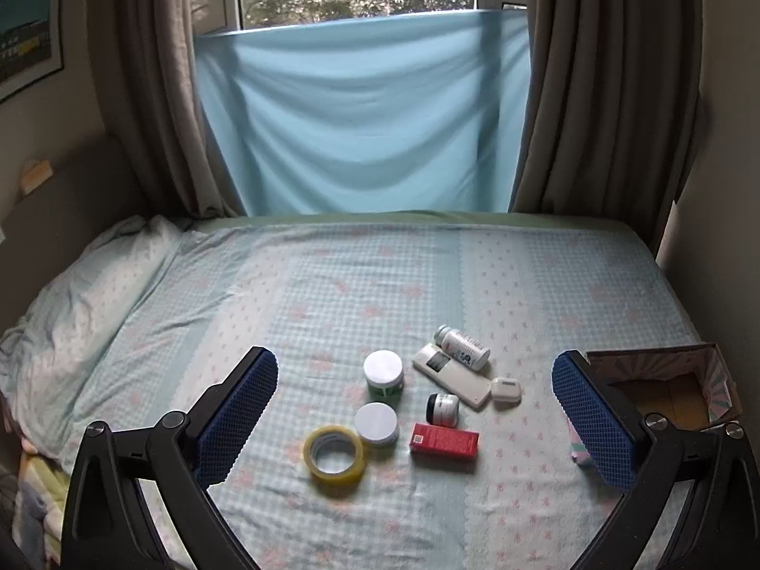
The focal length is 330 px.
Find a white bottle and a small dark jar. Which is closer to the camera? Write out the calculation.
White bottle: pixel (462, 346), depth: about 58.2 cm
Small dark jar: pixel (443, 407), depth: about 48.1 cm
Depths: 48.1 < 58.2
Answer: small dark jar
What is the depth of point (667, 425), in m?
0.06
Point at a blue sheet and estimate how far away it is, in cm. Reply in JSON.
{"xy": [363, 114], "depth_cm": 104.4}
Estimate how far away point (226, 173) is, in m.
1.15
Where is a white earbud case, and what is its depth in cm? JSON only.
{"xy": [505, 389], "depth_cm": 52.5}
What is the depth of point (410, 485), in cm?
41.9
